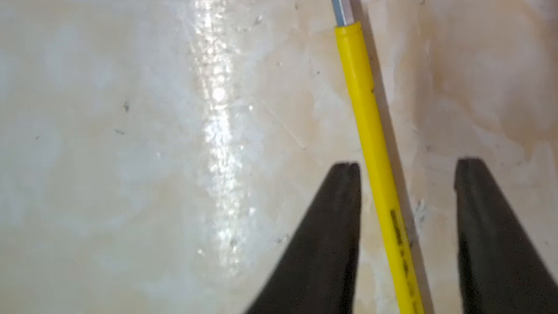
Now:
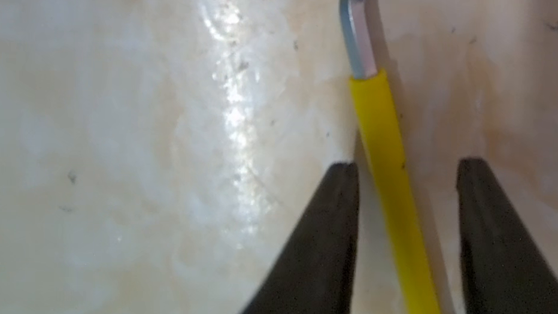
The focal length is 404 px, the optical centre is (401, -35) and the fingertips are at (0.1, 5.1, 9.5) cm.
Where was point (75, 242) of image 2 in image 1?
[124, 159]
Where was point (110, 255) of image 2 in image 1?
[151, 169]
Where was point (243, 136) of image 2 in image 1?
[256, 73]
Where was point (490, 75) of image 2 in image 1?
[435, 27]
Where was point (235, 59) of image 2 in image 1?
[252, 16]
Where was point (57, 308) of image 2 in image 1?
[107, 213]
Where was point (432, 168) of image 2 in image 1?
[394, 98]
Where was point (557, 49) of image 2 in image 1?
[482, 9]
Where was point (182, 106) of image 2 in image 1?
[212, 51]
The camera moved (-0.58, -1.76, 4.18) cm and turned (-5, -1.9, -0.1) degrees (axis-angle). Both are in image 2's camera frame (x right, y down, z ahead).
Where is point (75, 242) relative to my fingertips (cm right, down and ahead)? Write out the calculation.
Match in image 1: (124, 159)
Lens distortion: small
With the camera's turn undone = (124, 159) rotated by (5, 1.9, 0.1) degrees = (152, 113)
Disparity in y = 113 - 242 = -129 px
Pixels from centre = 113 - (-35) = 148 px
Depth = (focal length × move down - pixels from centre × move ahead) / disparity = (404 × (-1.76) - 148 × 4.18) / (-129) = (-711.04 - 618.64) / (-129) = -1329.68 / (-129) = 10.3 cm
Right of the camera ≈ -8.4 cm
Down from the camera ≈ 6.6 cm
Offset = (right, down, depth) - fingertips = (-8.4, 6.6, 10.3) - (0.1, 5.1, 9.5) = (-8.5, 1.5, 0.8) cm
Would the fingertips close on that exact spot? no
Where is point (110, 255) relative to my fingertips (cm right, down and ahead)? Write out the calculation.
Match in image 1: (151, 169)
Lens distortion: small
With the camera's turn undone = (151, 169) rotated by (5, 1.9, 0.1) degrees = (178, 123)
Disparity in y = 123 - 255 = -132 px
Pixels from centre = 123 - (-35) = 158 px
Depth = (focal length × move down - pixels from centre × move ahead) / disparity = (404 × (-1.76) - 158 × 4.18) / (-132) = (-711.04 - 660.44) / (-132) = -1371.48 / (-132) = 10.4 cm
Right of the camera ≈ -7.5 cm
Down from the camera ≈ 7.0 cm
Offset = (right, down, depth) - fingertips = (-7.5, 7.0, 10.4) - (0.1, 5.1, 9.5) = (-7.6, 1.9, 0.9) cm
Would the fingertips close on that exact spot? no
